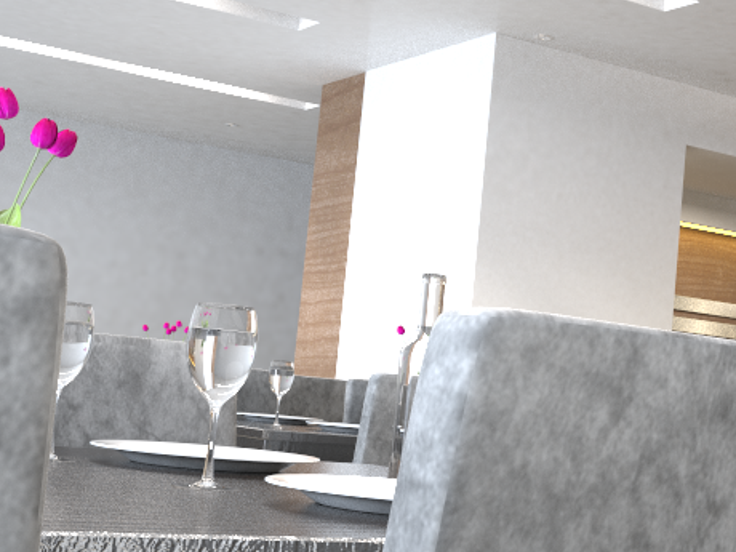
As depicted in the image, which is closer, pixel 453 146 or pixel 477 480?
pixel 477 480

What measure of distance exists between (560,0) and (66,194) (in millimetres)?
5253

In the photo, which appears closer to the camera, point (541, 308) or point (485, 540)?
point (485, 540)

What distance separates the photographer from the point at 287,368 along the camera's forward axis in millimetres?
3026

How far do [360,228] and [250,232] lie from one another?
137 inches

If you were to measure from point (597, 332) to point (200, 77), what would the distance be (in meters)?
8.02

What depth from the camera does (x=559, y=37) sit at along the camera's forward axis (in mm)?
6721

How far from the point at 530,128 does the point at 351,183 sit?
1378mm

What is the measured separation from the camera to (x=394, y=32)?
22.9 feet

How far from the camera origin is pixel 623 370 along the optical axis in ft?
2.22

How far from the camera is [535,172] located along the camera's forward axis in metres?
6.85

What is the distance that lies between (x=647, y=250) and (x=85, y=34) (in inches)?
126

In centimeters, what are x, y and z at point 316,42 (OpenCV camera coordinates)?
(-26, -120, 735)

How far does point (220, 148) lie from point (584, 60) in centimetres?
453

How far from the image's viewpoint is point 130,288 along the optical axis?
34.8ft

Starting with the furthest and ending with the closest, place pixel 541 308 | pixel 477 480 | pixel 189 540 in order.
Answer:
pixel 541 308 → pixel 189 540 → pixel 477 480

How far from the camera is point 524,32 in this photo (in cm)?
671

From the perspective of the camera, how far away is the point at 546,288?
6867mm

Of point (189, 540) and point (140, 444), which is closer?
point (189, 540)

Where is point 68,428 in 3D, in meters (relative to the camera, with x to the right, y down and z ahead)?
(-0.34, 0.17, 1.66)

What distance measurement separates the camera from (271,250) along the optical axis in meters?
11.2

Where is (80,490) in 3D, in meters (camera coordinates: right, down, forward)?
(-0.19, 0.14, 0.97)

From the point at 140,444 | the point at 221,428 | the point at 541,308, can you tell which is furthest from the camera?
the point at 541,308
